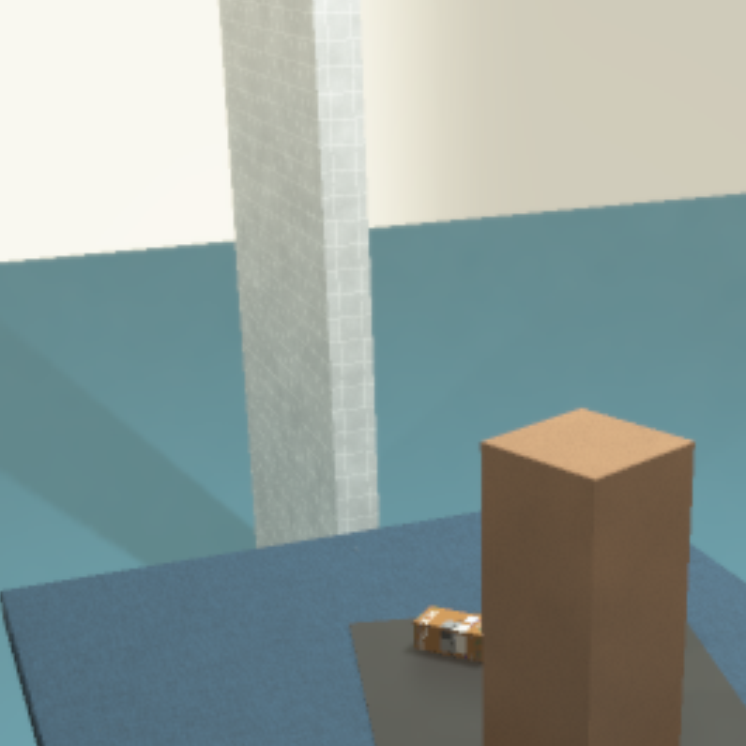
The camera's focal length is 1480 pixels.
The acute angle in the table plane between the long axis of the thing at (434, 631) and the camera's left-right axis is 28 deg.
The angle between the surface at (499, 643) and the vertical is 0 deg.
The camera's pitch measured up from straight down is 73 deg.
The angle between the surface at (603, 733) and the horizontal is 90 deg.
